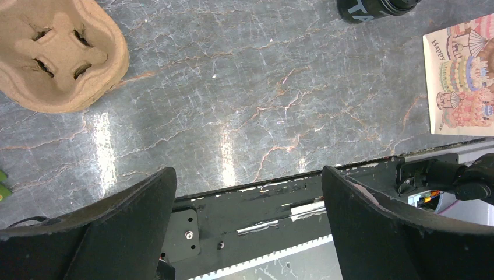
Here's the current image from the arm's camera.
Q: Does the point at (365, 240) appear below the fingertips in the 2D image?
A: Yes.
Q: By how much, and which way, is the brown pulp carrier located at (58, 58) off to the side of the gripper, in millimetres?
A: Left by 188 mm.
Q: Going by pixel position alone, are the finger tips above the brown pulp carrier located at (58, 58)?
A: No.
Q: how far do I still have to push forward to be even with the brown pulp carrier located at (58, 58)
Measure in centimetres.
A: Roughly 14.1 cm.
